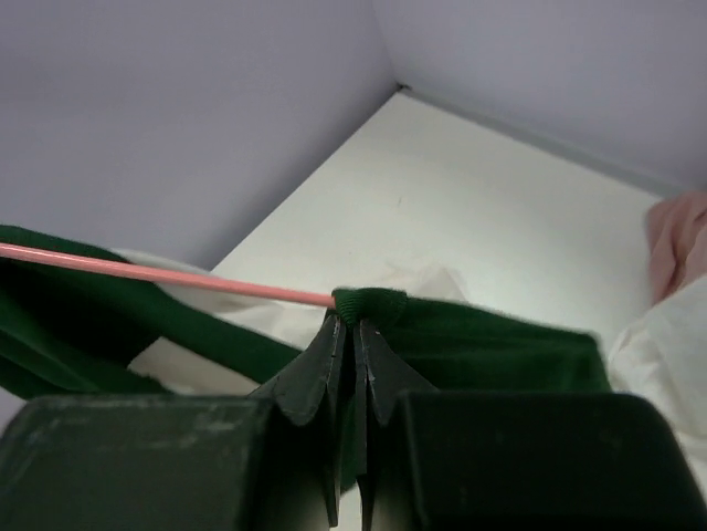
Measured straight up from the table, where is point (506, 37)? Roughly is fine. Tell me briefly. Its height is 0.15 m.
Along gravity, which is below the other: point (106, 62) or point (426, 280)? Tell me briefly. Point (426, 280) is lower.
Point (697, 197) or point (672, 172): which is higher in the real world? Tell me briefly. Point (697, 197) is higher.
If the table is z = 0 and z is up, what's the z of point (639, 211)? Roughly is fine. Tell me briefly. Its height is 0.00 m.
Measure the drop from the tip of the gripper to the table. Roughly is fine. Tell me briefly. The tips are 0.40 m up.
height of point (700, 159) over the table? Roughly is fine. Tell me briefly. It's 0.05 m up.
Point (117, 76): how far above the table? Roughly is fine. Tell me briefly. Its height is 0.32 m.
